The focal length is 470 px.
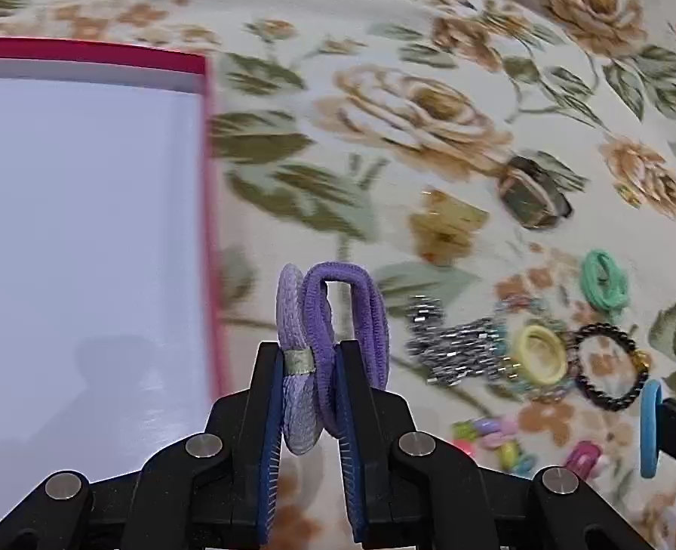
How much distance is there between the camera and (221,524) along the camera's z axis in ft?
0.227

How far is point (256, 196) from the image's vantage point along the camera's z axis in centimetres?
25.0

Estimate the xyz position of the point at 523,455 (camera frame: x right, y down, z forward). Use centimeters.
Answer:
(9.2, 9.0, 20.6)

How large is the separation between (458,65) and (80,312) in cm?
37.2

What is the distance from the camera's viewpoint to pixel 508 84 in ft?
1.319

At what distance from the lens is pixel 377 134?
11.77 inches

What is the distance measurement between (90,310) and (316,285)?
112 millimetres

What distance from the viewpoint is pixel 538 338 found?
0.251 meters

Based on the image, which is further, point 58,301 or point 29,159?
point 29,159

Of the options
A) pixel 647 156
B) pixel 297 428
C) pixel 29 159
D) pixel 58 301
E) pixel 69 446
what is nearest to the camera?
pixel 297 428

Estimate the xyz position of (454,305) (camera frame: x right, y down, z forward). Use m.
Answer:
(0.063, 0.017, 0.246)

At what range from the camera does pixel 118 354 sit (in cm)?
17.7

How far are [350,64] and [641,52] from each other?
49.2cm

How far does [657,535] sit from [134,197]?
0.344m

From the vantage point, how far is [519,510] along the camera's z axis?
71 mm

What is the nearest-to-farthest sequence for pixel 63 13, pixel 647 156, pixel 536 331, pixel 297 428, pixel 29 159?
pixel 297 428
pixel 29 159
pixel 536 331
pixel 63 13
pixel 647 156

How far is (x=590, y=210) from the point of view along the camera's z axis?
33.3cm

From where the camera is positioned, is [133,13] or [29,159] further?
[133,13]

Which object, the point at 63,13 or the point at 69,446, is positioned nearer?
the point at 69,446

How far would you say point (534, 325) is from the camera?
0.829ft

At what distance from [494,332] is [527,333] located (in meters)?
0.023

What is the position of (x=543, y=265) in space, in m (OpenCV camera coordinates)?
(0.134, -0.004, 0.283)

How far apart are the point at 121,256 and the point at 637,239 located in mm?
382
